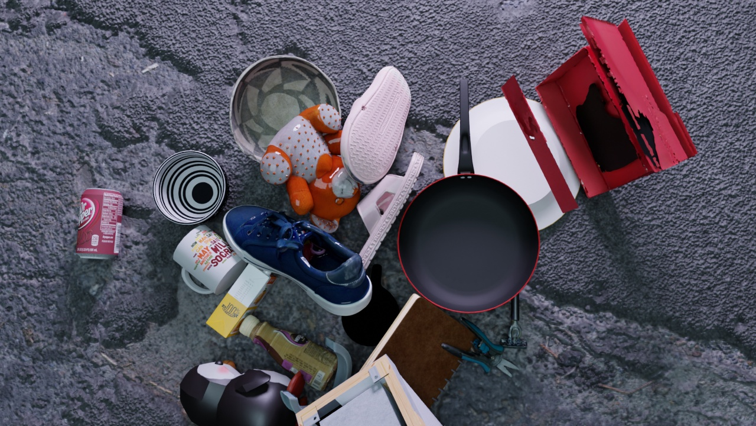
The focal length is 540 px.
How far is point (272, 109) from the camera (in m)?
0.84
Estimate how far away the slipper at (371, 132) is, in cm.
85.4
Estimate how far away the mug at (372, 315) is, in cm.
84.2
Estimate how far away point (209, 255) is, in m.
0.85
